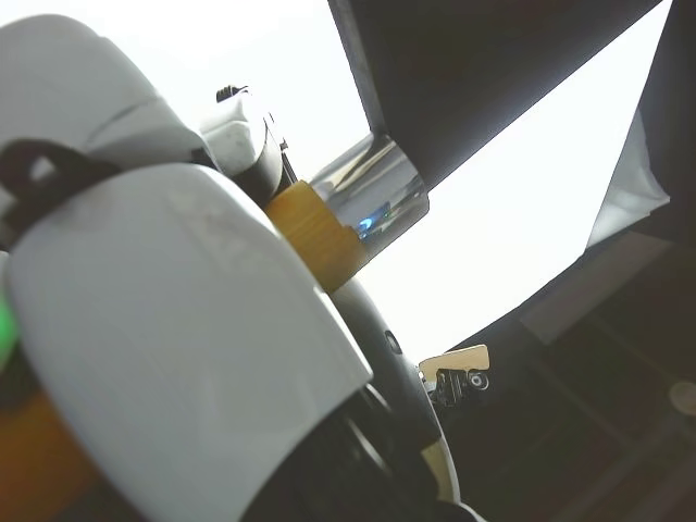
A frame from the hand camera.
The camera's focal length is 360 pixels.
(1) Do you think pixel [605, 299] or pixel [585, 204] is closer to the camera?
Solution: Pixel [585, 204].
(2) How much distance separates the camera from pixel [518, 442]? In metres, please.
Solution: 1.90 meters or so.
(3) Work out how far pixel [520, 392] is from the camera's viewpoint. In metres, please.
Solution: Looks like 1.98 meters.
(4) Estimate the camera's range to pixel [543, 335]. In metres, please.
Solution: Around 1.90 meters.
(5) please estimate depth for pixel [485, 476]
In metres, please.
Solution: Close to 1.91 meters.
